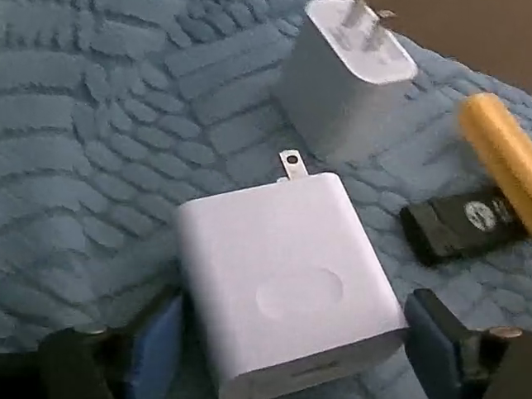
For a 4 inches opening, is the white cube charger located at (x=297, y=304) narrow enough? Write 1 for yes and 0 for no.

1

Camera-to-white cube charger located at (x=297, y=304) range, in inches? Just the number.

5.5

